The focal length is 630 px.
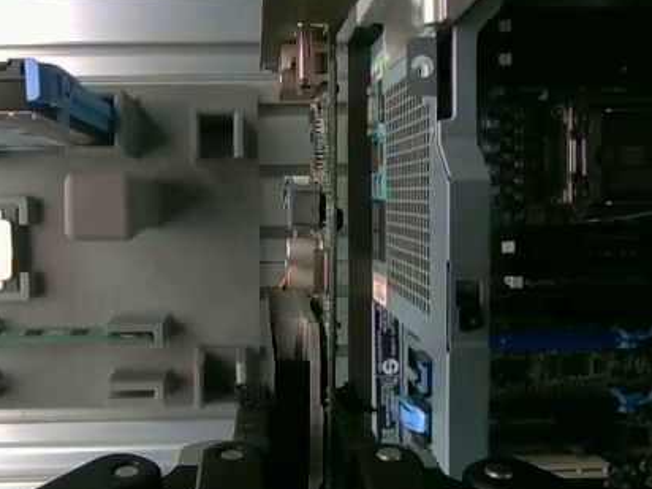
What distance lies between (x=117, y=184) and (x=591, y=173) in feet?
0.968

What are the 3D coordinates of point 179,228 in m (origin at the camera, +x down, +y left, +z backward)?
(-0.010, 0.095, -0.397)

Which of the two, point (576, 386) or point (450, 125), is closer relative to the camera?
point (450, 125)

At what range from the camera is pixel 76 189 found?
25.2cm

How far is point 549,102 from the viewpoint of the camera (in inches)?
15.82

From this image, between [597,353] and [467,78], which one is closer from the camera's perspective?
[467,78]

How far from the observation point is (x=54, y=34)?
1.257 ft

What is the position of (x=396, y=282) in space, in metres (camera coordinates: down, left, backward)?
(0.020, -0.037, -0.338)

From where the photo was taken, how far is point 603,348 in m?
0.417

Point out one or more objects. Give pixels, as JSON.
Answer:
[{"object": "gpu", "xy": [306, 304]}]

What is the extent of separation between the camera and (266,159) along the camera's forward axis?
0.405 meters

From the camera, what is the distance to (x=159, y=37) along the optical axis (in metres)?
0.391

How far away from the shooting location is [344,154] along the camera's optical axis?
402 mm

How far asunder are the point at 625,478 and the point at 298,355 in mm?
365

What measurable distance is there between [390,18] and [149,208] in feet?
0.561

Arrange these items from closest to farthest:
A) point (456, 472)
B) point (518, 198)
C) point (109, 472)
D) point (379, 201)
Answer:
point (109, 472) → point (456, 472) → point (379, 201) → point (518, 198)

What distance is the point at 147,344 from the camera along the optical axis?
37.5cm

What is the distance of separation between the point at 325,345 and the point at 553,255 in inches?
11.84
